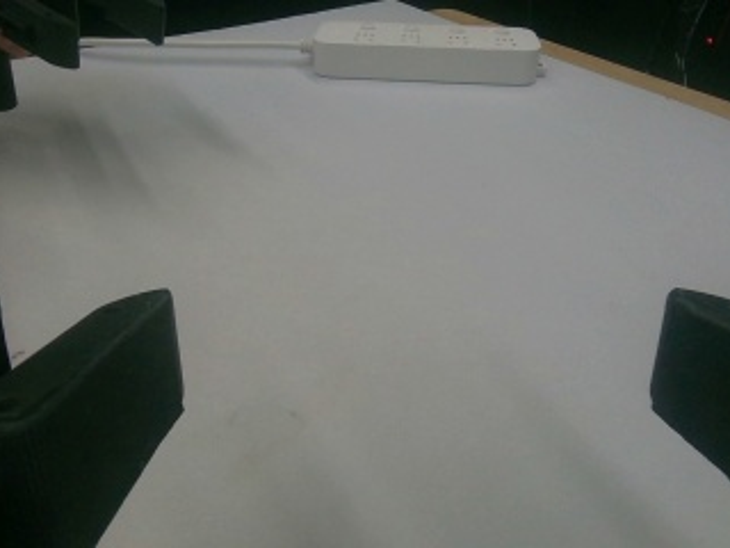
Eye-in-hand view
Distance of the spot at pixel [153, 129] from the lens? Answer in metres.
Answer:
0.369 metres or so.
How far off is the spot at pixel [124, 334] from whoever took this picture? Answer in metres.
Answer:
Roughly 0.070 metres.
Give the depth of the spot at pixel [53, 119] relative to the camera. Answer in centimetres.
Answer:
About 37.8 centimetres from the camera.
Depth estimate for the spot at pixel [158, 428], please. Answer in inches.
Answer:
About 3.0 inches.
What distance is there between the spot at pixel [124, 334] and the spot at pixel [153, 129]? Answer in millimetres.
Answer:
About 345 millimetres, straight-line.
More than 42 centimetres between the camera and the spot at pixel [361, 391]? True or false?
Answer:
false
